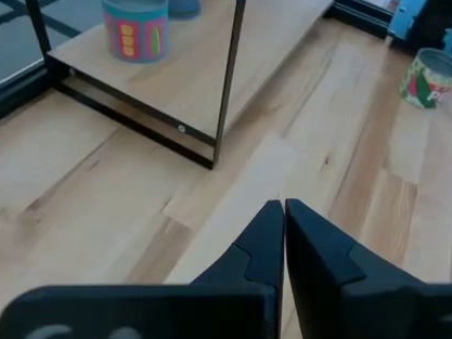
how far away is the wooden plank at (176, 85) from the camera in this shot around 14.0 inches
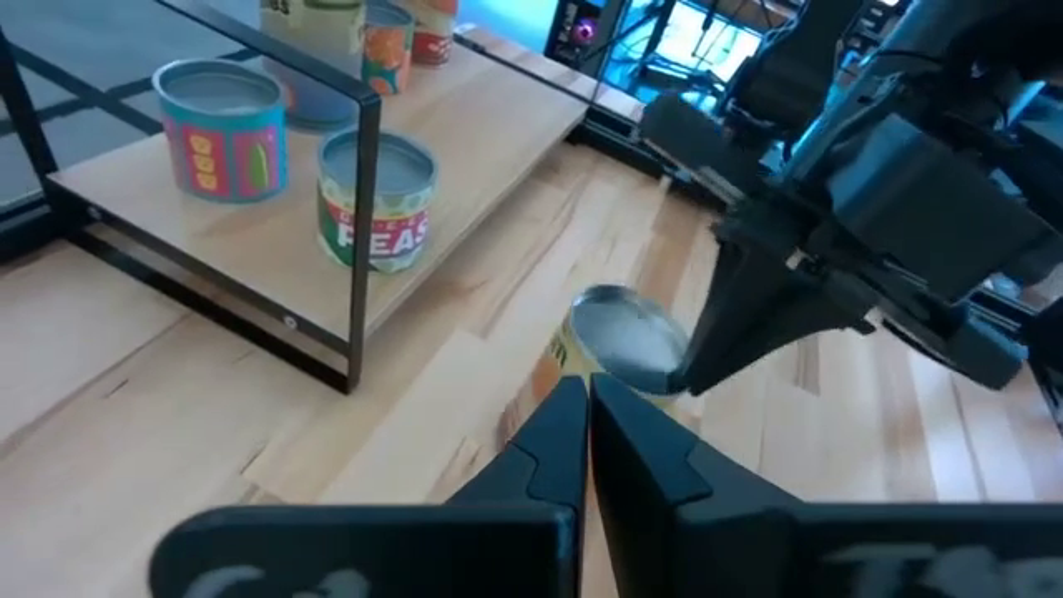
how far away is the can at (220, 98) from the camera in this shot around 11.8 inches
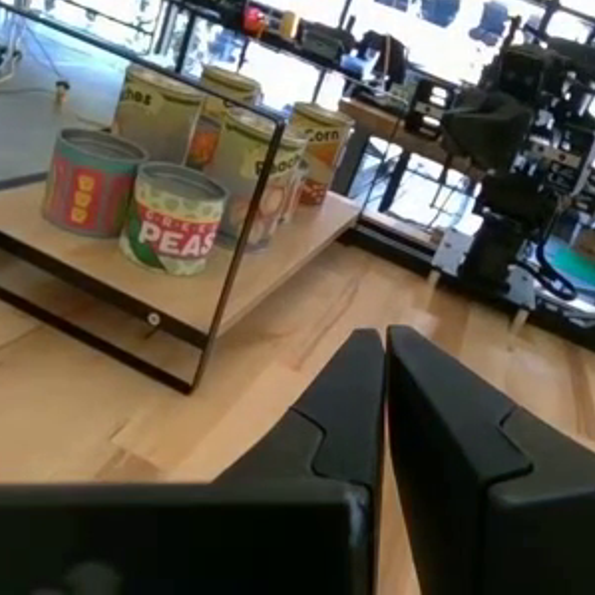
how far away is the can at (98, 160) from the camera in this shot around 16.9 inches
